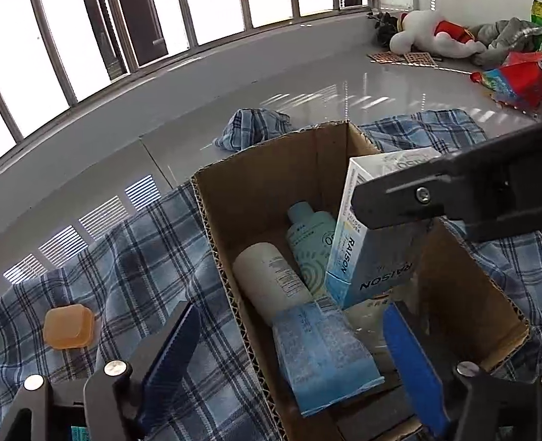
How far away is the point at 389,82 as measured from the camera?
49.7 centimetres

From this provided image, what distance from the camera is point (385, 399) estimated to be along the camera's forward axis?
0.14m

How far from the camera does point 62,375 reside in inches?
8.76

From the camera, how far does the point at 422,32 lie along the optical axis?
1.769 feet

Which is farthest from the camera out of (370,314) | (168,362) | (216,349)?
(216,349)

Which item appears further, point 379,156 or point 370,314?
point 370,314

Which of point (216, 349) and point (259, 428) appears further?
point (216, 349)

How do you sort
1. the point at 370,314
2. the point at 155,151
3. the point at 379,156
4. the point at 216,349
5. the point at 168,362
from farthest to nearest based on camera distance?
1. the point at 155,151
2. the point at 216,349
3. the point at 370,314
4. the point at 379,156
5. the point at 168,362

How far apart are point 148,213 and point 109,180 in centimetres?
15.4

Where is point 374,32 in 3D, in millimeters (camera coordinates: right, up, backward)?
(243, 459, -626)

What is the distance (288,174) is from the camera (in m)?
0.26

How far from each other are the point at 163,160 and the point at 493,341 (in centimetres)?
43.4

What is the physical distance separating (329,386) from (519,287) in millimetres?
204

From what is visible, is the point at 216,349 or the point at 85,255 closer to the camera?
the point at 216,349

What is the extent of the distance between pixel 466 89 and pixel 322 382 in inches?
22.60

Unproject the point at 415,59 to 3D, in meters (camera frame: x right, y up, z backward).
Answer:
(0.306, 0.349, -0.553)

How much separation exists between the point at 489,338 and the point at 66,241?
1.488 feet

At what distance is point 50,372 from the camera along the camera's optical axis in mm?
224

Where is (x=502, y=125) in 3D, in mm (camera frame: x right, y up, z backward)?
(364, 154, -375)

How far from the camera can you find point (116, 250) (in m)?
0.30

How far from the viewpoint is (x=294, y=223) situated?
0.898 feet

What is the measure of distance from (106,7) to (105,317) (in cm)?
45.5

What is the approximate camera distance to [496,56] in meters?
0.47
